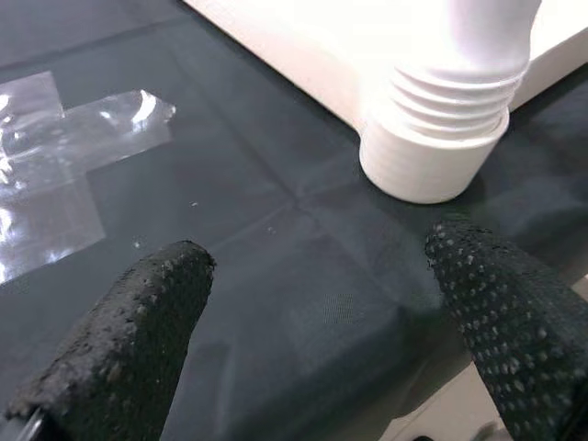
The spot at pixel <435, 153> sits 17.1 centimetres from the camera.
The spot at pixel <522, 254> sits 7.8 centimetres from the camera.
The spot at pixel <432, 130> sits 16.3 centimetres from the camera.
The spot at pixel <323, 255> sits 19.7 centimetres from the camera.
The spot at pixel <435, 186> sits 19.2 centimetres from the camera.
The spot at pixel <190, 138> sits 24.9 centimetres from the camera.
